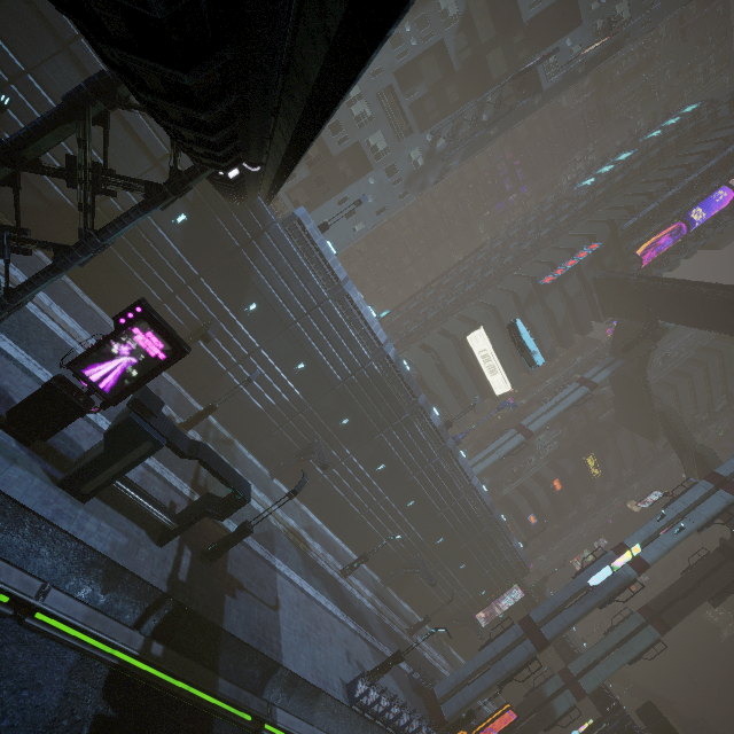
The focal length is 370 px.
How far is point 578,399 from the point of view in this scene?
40500mm

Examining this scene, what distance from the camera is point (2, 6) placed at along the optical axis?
1736cm

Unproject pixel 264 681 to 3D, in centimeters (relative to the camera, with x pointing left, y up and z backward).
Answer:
(441, -1354, -1578)

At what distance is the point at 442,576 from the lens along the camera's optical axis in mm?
39875

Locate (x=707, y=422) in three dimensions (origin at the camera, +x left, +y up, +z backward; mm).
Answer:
(-58055, -9496, -62656)

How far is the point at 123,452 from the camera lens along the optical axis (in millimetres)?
12555

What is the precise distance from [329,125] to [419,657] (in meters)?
49.7

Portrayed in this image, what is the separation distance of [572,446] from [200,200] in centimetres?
5876

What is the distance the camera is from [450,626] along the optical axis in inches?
1658

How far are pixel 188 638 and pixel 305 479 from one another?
23.1 ft

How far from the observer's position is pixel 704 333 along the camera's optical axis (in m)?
55.4

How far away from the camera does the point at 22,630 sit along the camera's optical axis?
32.7 ft

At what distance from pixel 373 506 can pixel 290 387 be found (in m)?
14.4

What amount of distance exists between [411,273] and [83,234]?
6225 centimetres

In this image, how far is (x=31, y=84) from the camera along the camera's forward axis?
18.3 meters

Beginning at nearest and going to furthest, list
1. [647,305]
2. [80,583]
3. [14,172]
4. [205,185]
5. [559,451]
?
[14,172] → [80,583] → [205,185] → [647,305] → [559,451]

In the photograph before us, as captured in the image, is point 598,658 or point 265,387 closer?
point 265,387

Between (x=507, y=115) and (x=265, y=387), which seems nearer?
(x=265, y=387)

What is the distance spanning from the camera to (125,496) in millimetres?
13555

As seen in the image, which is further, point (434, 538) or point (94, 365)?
point (434, 538)

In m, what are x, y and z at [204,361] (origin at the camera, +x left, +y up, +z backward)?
(11.15, 0.35, -25.22)

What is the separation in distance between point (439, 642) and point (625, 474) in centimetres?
4477

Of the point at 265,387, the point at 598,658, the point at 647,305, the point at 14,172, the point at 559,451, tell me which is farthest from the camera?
the point at 559,451
